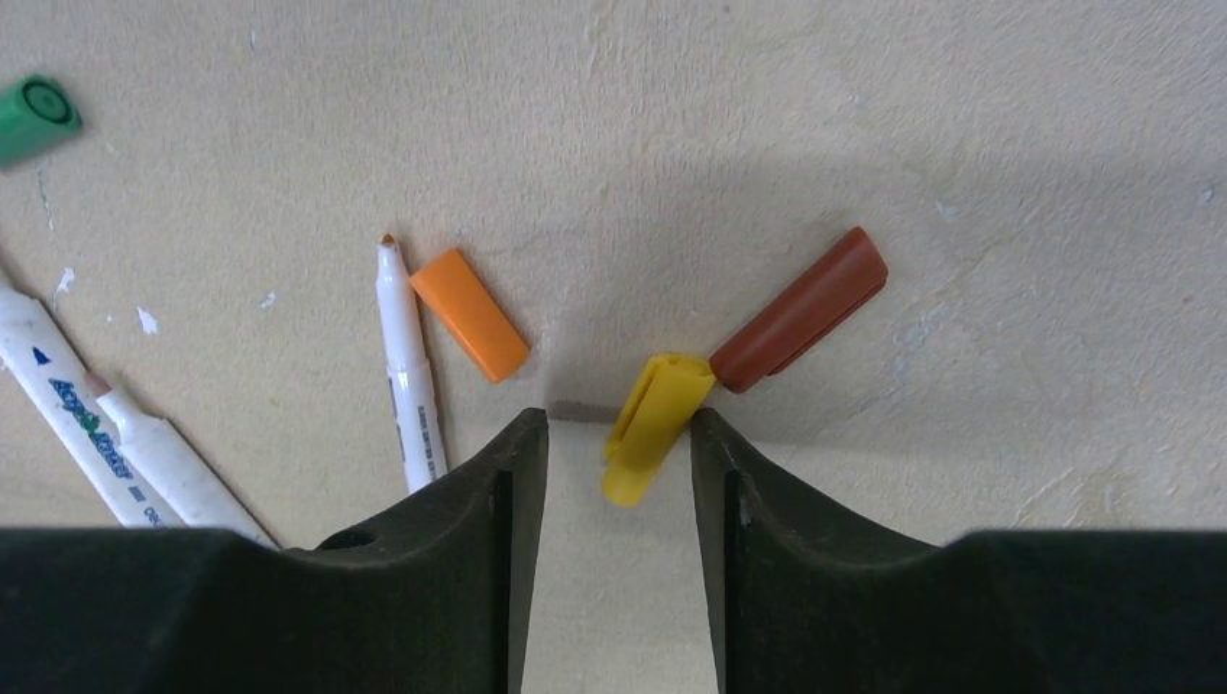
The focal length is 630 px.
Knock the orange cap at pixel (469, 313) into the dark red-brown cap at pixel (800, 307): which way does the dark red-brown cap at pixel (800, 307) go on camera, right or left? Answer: right
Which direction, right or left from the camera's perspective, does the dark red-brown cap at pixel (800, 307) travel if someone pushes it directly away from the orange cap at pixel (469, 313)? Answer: right
